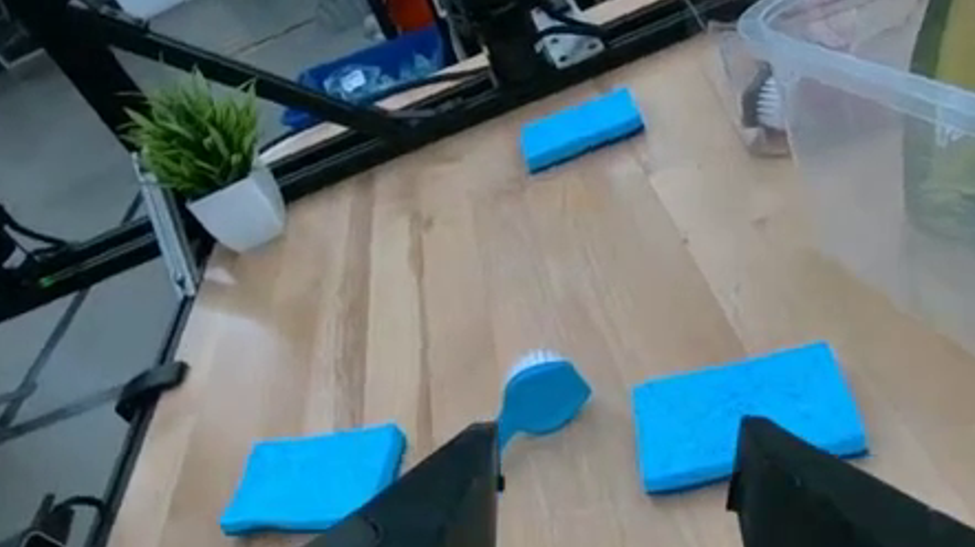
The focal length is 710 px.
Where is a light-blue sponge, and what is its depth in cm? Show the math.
Pixel: (786, 387)
Edge pixels: (638, 439), (852, 396)
Size in the image = √((852 − 638)² + (439 − 396)²) = 218 px
Actual size ≈ 10.2 cm
Distance from the camera = focal length × actual size ÷ size in the image = 710 × 10.2 ÷ 218 = 33.2 cm
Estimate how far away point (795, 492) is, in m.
0.083
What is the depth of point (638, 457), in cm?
34.7
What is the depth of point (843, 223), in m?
0.380
